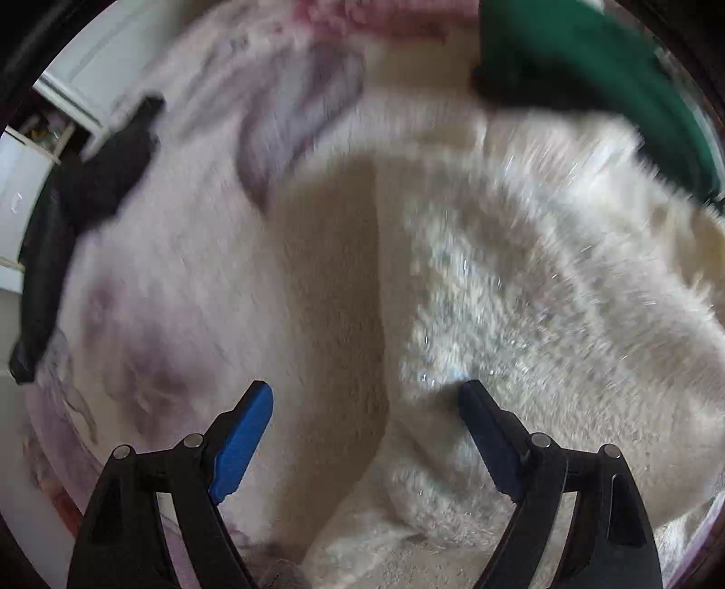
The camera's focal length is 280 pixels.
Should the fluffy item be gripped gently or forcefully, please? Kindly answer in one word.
Gently
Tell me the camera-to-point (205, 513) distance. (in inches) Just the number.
1.6
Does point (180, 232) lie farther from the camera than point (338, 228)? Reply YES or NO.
YES.
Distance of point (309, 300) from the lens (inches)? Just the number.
6.1
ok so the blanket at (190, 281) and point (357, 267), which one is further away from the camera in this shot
blanket at (190, 281)
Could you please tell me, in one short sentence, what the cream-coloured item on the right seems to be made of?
It seems to be made of soft, fluffy fabric.
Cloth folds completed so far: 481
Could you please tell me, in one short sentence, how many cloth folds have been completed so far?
So far, 481 cloth folds have been completed.
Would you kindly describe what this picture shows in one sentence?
Two dark gripper fingers reach towards a crumpled, cream-coloured fluffy cloth lying on pale fabric with purple patterns, with a dark green item and a black object nearby.
